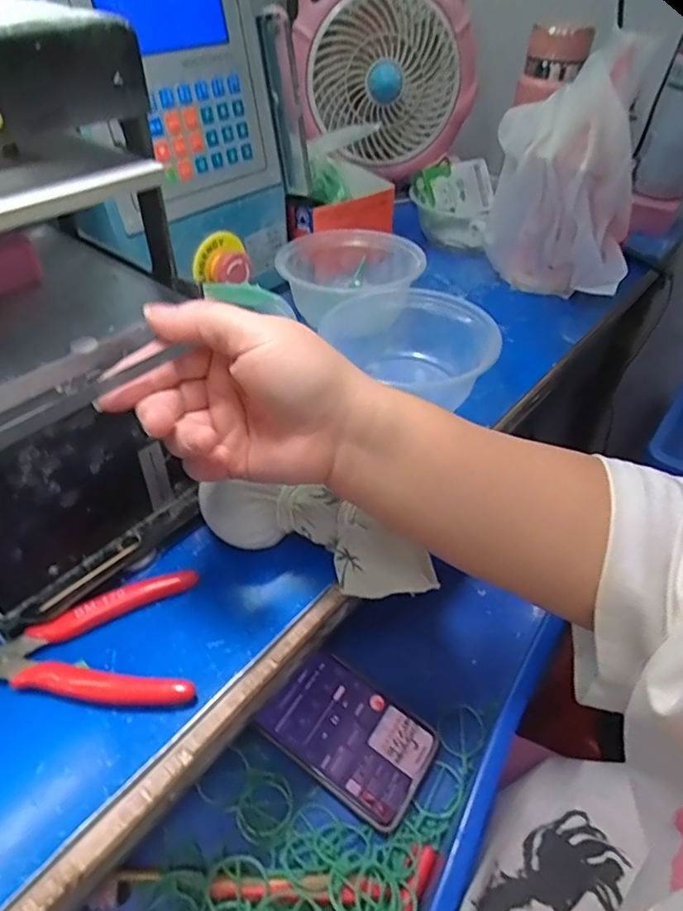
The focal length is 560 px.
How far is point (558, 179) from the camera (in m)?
0.480
